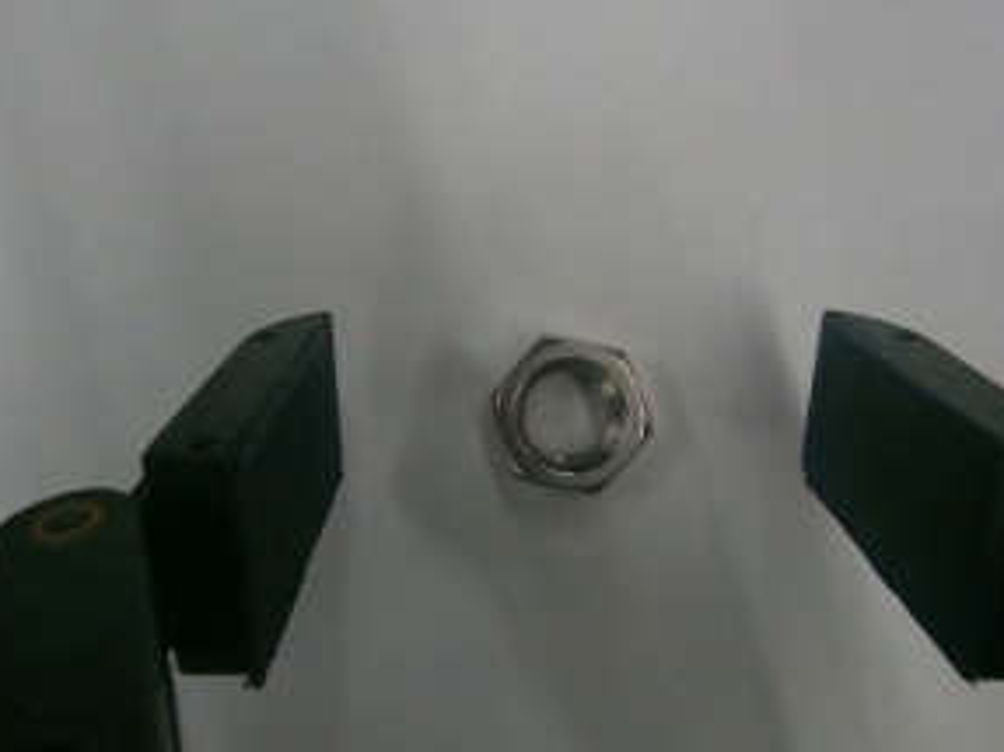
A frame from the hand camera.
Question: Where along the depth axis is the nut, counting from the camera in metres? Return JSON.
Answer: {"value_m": 0.106}

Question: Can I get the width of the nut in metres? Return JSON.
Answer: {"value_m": 0.021}

